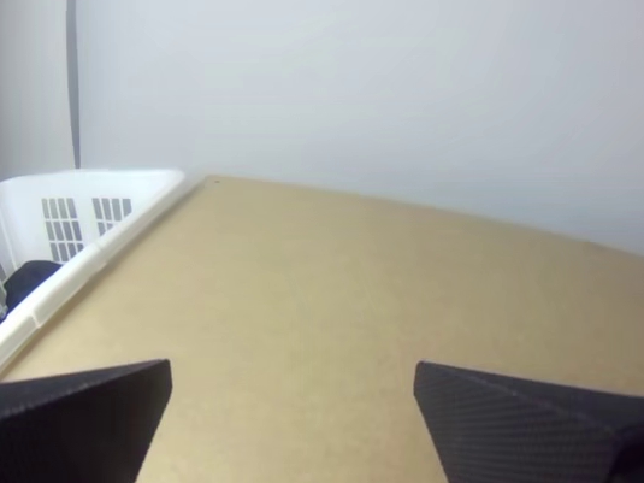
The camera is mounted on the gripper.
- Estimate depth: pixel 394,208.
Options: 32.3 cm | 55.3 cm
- 55.3 cm
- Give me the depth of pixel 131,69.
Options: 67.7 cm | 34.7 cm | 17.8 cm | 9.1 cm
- 67.7 cm
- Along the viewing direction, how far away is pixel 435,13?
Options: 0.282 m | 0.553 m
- 0.553 m
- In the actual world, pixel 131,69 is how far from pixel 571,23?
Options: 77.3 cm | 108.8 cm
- 77.3 cm
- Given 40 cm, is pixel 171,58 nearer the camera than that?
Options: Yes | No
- No
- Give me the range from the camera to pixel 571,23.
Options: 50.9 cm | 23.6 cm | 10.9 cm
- 50.9 cm
